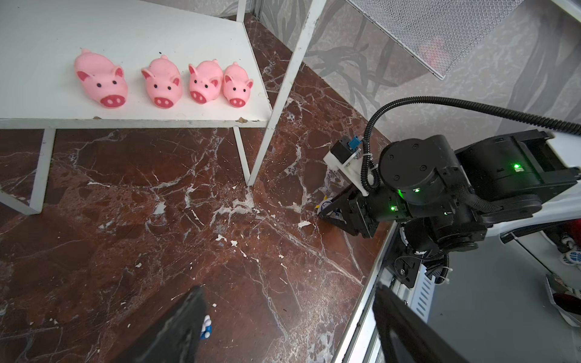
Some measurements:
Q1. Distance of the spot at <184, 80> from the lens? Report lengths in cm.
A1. 23.5 centimetres

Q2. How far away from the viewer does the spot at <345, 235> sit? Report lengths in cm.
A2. 41.2 centimetres

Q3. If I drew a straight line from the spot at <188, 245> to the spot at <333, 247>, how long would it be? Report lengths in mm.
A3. 252 millimetres

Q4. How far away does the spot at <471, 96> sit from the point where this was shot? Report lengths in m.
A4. 0.511 metres

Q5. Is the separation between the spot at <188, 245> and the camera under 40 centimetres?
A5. yes

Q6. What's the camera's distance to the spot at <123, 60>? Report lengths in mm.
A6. 220 millimetres

